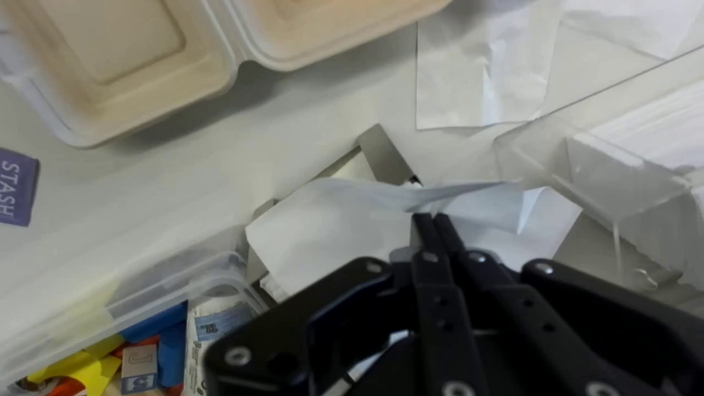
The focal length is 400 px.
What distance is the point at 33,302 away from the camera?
0.378m

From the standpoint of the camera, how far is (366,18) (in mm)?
279

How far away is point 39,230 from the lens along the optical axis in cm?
34.8

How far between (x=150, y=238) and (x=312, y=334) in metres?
0.323

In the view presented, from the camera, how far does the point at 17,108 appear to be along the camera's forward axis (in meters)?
0.304

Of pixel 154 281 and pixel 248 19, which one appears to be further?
pixel 154 281

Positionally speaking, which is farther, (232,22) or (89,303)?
(89,303)

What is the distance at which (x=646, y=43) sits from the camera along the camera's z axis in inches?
14.07

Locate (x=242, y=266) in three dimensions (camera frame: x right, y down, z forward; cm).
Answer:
(-8.3, 5.0, 29.8)

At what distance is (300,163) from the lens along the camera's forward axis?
35.7 cm

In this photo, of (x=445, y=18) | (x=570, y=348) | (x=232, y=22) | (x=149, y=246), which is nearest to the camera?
(x=570, y=348)

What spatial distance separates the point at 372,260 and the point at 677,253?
0.280 meters

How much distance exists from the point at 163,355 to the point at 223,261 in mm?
146

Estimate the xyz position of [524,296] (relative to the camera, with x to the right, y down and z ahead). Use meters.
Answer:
(0.042, 0.024, 0.099)

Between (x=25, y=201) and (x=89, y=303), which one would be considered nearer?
(x=25, y=201)

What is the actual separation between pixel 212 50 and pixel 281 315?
24.4 cm

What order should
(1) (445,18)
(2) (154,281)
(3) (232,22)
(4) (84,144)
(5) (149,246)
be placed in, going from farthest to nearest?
(5) (149,246), (2) (154,281), (1) (445,18), (4) (84,144), (3) (232,22)

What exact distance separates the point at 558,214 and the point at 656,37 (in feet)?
0.904

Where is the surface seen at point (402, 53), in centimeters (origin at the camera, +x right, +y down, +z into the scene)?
(3.9, -11.9, 32.9)

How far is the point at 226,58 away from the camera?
275 mm

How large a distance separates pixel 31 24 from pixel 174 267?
0.671ft

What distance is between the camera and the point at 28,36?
0.275m

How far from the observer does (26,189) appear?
1.083ft
